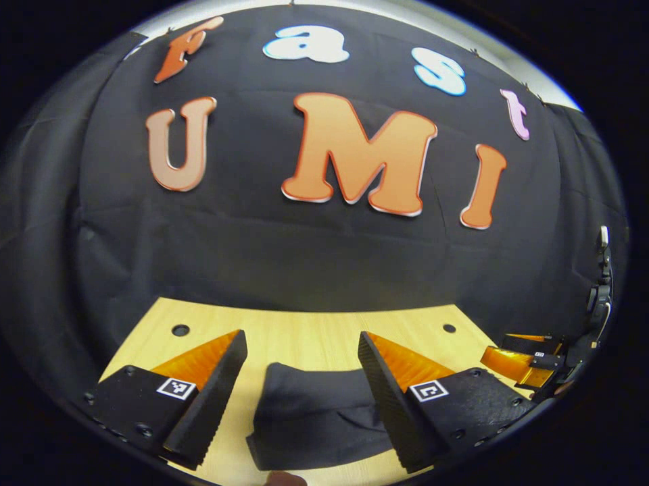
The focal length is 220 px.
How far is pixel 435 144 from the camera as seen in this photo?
387 mm

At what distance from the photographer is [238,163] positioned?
40.9 centimetres

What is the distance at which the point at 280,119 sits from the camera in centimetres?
36.8

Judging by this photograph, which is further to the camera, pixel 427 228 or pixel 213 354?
pixel 427 228

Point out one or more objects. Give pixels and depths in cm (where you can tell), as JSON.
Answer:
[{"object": "table", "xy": [305, 341], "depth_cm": 50.7}, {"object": "jeans", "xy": [315, 422]}]

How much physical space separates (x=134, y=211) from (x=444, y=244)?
0.833 metres

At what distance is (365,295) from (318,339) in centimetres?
18.2

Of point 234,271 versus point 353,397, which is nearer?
point 353,397

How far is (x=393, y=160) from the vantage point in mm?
400

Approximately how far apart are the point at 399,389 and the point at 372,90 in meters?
0.518

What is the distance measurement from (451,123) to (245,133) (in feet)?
1.524

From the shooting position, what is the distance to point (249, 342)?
45.6cm

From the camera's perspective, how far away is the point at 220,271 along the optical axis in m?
0.510

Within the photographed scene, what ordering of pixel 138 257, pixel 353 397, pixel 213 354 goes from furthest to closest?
1. pixel 138 257
2. pixel 353 397
3. pixel 213 354

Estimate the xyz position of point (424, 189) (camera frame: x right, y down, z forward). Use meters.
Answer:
(0.224, -0.134, 0.430)

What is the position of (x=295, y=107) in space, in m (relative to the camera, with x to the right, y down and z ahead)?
(-0.050, -0.314, 0.358)

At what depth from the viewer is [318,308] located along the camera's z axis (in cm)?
56.0

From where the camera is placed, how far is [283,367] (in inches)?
15.71
